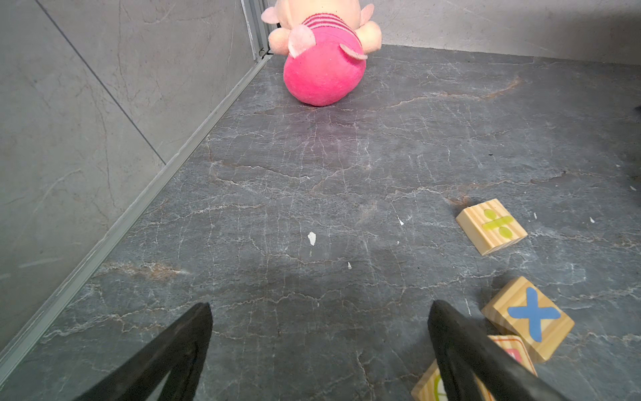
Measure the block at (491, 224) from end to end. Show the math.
Actual span ≈ 3.3 cm
Endpoints: (471, 240), (509, 212)
Apparent span = √((509 - 471)² + (240 - 212)²) = 47 px
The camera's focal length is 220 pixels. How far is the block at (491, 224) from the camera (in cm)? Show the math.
Distance = focal length · actual span / apparent span = 220 · 3.3 / 47 = 15.4 cm
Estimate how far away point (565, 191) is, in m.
0.187
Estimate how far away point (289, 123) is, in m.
0.257
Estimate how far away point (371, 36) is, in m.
0.251
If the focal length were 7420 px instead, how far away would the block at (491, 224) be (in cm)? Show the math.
Distance = focal length · actual span / apparent span = 7420 · 3.3 / 47 = 521.0 cm
